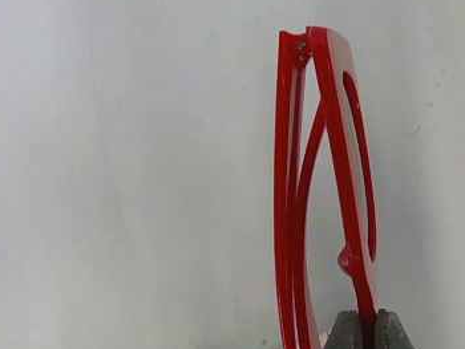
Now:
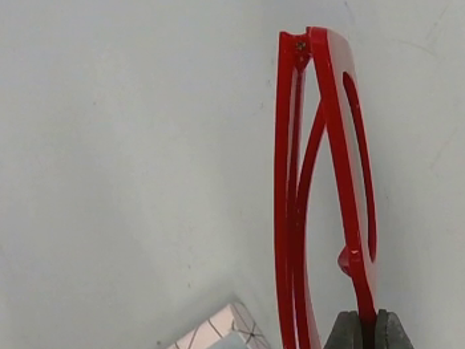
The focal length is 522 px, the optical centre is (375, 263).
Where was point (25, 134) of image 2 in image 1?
[167, 108]
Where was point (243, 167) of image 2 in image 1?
[388, 186]
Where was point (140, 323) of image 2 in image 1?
[249, 318]
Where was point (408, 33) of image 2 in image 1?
out of view
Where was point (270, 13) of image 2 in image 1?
[445, 36]
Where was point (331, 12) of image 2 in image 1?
out of view
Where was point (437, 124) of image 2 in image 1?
out of view
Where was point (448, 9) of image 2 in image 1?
out of view
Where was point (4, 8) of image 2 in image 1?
out of view
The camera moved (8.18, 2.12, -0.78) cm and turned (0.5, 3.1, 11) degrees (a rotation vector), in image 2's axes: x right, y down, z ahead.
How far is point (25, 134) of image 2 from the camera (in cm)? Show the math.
Match in image 1: (167, 108)
Lens distortion: too large to triangulate
Estimated depth: about 47.3 cm
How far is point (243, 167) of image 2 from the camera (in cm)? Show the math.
Match in image 1: (388, 186)
Lens distortion: small
With the camera's turn undone = (388, 186) rotated by (-0.5, -3.1, -11) degrees = (345, 192)
Disparity in x = 345 - 243 = 102 px
Pixels from centre = 345 - 375 = -30 px
Depth = (focal length * move right - pixels from centre * move ahead) / disparity = (522 * 8.18 - (-30) * (-0.78)) / 102 = (4269.96 - 23.4) / 102 = 4246.56 / 102 = 41.6 cm
